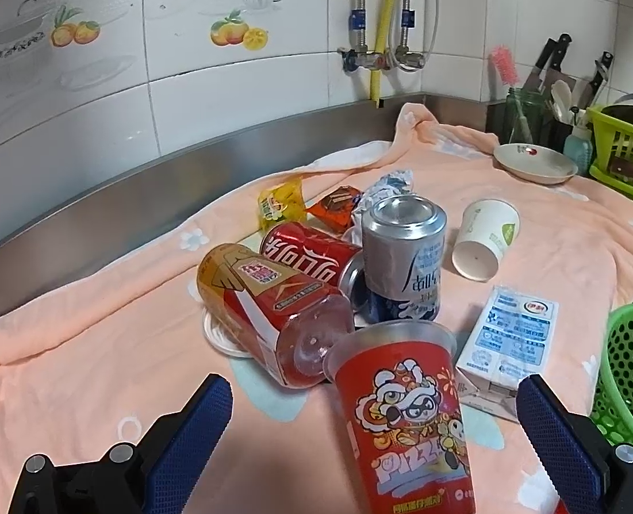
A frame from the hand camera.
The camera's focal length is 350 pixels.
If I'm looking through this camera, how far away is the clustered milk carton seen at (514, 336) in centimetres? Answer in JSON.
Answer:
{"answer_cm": 23.1}
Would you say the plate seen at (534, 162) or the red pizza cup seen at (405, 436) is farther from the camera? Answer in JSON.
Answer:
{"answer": "plate"}
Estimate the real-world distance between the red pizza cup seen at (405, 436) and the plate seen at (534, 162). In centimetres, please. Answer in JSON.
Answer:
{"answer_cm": 69.6}
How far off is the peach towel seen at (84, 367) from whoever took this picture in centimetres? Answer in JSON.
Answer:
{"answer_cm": 29.2}
